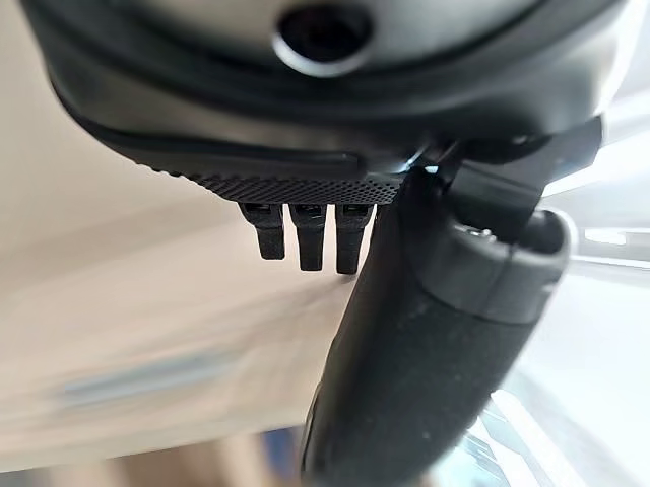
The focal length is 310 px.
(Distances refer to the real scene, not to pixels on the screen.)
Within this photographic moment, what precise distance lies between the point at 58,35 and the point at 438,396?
0.299 ft

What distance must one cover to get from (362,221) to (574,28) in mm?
102

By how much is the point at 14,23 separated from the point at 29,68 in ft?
0.110

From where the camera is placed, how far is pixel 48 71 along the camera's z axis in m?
0.049

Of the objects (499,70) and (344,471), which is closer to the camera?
(499,70)

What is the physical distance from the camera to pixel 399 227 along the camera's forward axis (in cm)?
6.3

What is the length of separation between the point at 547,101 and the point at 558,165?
1.1 centimetres

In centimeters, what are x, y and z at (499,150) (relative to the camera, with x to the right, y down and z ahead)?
(2.9, -1.9, 5.6)

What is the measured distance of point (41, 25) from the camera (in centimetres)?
4.2

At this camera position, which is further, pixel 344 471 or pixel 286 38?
pixel 344 471

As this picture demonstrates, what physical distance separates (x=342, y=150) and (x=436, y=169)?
20mm

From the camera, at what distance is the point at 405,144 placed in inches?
2.32

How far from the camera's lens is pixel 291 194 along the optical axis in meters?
0.091

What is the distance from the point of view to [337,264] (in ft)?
0.578

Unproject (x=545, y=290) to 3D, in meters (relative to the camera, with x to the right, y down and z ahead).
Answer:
(0.038, 0.007, 0.056)

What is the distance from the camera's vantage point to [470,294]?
5.7 cm

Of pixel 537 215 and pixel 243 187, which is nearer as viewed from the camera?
pixel 537 215

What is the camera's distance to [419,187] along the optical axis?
6.2 centimetres

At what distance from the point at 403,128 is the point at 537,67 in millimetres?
21

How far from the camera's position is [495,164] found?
5.6cm

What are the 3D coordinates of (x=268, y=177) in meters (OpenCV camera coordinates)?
(-0.017, -0.018, 0.072)
